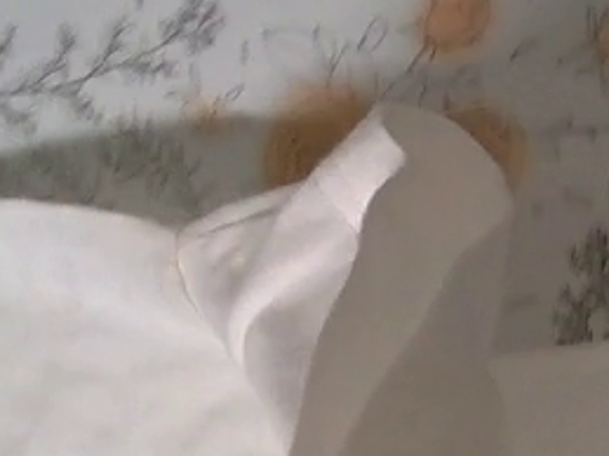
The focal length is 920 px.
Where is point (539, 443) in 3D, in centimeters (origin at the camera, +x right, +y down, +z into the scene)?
(6.3, 5.7, 23.7)

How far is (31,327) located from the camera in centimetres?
32.5

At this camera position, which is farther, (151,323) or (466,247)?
(151,323)

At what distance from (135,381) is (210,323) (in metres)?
0.04

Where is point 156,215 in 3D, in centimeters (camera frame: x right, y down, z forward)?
(-4.6, -0.4, 30.1)

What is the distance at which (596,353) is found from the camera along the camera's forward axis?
23.7 centimetres

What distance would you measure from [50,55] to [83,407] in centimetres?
11.7

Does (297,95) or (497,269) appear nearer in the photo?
(497,269)

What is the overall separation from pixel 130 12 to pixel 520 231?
0.14 metres

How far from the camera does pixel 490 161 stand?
24.9cm

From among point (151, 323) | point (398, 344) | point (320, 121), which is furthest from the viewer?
point (151, 323)

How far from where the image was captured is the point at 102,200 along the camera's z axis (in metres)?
0.31

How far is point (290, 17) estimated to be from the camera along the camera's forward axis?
0.915 ft

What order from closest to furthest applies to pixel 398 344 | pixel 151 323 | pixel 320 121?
pixel 398 344 → pixel 320 121 → pixel 151 323

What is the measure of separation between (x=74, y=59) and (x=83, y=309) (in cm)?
8.1

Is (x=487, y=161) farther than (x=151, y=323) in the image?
No

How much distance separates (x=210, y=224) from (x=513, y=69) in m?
0.10

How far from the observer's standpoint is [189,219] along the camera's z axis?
0.968 ft

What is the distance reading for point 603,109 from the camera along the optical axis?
23.7 centimetres

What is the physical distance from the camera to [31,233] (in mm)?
324

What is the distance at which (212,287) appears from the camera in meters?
0.28

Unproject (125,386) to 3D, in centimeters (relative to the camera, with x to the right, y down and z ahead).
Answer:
(-5.8, 5.2, 30.8)

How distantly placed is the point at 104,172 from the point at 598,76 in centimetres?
16.0
